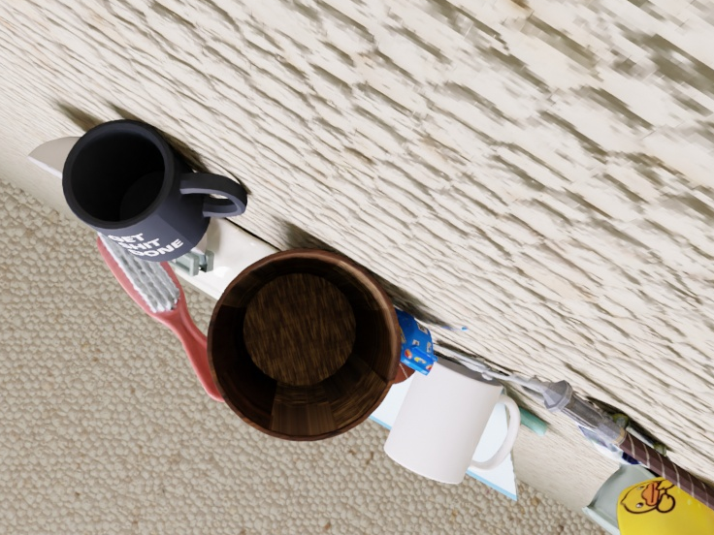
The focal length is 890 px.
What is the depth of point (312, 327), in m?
0.620
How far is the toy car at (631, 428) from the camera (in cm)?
62.2
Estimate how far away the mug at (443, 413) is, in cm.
77.2
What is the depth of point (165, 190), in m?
0.538
